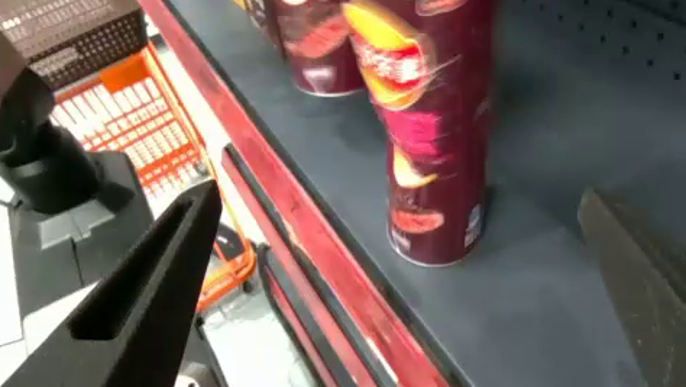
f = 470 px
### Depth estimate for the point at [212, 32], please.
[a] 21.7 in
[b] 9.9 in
a

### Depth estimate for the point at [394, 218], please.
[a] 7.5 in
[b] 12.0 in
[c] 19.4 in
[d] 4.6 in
b

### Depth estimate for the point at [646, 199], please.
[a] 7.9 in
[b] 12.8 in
b

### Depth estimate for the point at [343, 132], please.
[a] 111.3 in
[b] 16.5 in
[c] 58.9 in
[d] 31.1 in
b

